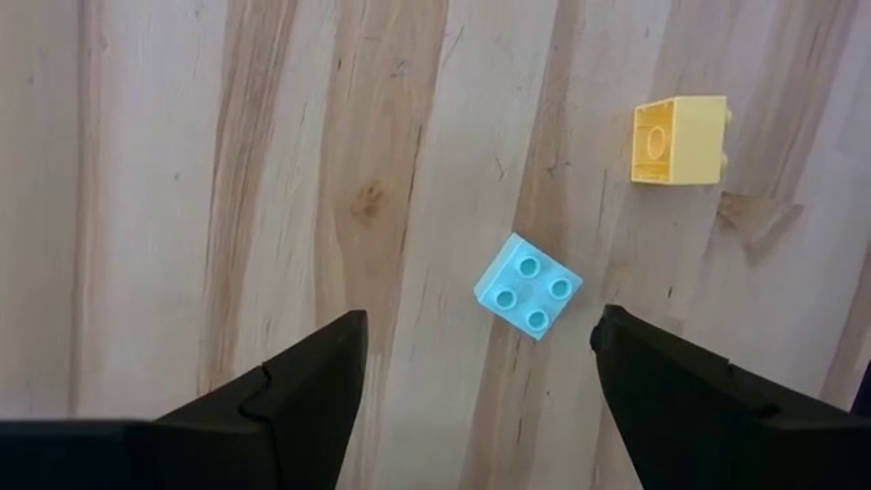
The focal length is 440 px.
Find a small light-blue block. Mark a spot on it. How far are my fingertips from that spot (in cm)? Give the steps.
Where the fingertips would meet: at (480, 326), depth: about 11.0 cm
Small light-blue block: at (530, 287), depth: about 17.8 cm
Ahead = object depth - fingertip depth = 17.8 - 11.0 = 6.8 cm
Right of the fingertips: about 2.7 cm
Down from the fingertips: about -0.3 cm
Distance = sqrt(ahead^2 + right^2 + down^2) = sqrt(6.8^2 + 2.7^2 + (-0.3)^2) = 7.3 cm
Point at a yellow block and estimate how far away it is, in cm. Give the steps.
Location: (679, 140)
Opposite edges: (632, 140), (724, 140)
Span in pixels = 724 - 632 = 92 px
Physical span: about 3.5 cm
Depth = focal length * physical span / span in pixels = 440 * 3.5 / 92 = 16.7 cm
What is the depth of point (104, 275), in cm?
19.2
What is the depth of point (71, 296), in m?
0.19
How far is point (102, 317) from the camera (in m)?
0.20
